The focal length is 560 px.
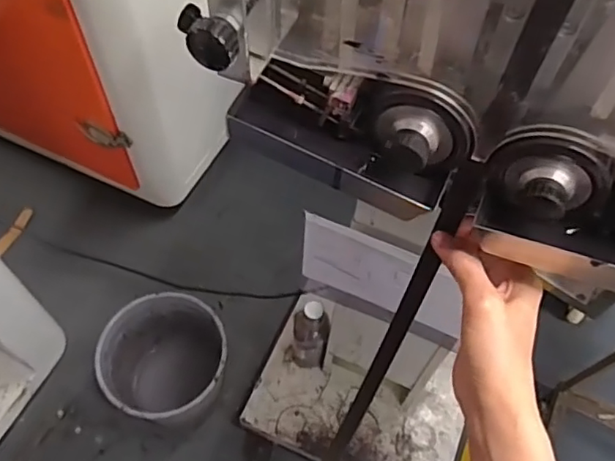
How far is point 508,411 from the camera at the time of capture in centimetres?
33.7

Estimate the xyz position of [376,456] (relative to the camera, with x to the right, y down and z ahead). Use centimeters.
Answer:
(14.5, 47.5, 118.6)

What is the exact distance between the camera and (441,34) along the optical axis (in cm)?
27.6

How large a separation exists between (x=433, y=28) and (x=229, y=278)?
1.527 m

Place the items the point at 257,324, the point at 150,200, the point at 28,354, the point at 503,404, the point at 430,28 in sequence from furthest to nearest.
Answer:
1. the point at 150,200
2. the point at 257,324
3. the point at 28,354
4. the point at 503,404
5. the point at 430,28

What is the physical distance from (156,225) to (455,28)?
61.35 inches

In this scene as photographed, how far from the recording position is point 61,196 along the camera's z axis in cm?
183.6

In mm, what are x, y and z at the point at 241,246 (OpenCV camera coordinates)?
(-207, 51, 1760)

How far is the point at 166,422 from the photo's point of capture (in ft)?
4.431

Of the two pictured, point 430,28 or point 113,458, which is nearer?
point 430,28

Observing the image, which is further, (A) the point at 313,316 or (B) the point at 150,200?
(B) the point at 150,200

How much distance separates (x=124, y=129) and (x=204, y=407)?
2.383 feet

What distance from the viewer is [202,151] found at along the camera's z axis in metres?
1.608

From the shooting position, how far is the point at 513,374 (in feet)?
1.123

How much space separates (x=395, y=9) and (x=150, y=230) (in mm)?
1550

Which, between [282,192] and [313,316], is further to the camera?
[282,192]

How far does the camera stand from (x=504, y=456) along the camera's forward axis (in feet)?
1.108

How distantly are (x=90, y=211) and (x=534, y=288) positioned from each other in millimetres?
1655

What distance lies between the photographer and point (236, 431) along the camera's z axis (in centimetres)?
134.1

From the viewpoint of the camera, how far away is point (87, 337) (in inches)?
63.27

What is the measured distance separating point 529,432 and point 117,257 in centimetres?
155.4

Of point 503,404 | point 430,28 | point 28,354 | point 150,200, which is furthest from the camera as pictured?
point 150,200

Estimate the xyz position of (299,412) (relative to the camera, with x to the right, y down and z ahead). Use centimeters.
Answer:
(-1.7, 40.0, 124.0)
